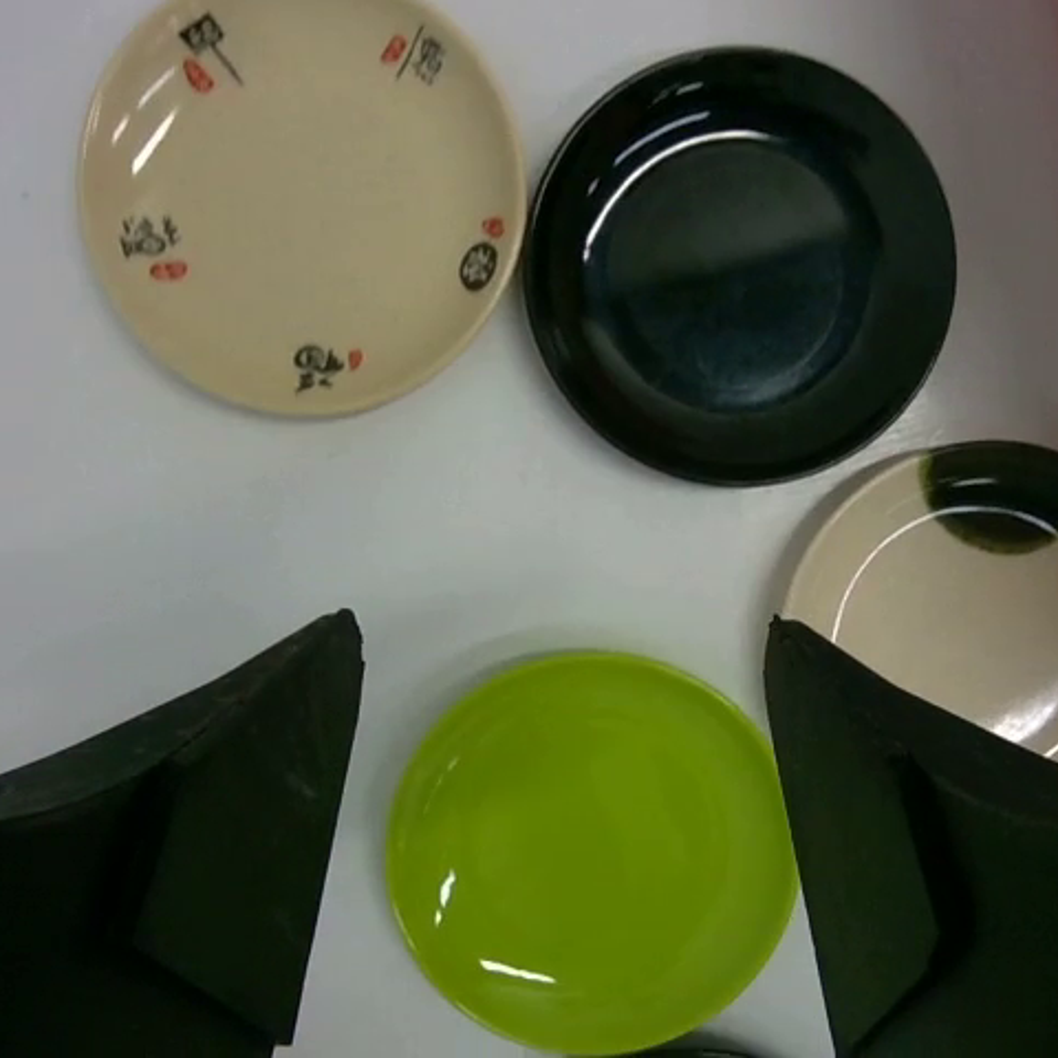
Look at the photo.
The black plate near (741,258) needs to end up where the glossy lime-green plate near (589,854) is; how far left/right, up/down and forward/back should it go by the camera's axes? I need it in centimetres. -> 5.5 to the left, 21.9 down, 1.4 forward
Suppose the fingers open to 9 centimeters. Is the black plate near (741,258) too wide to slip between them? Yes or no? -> Yes.
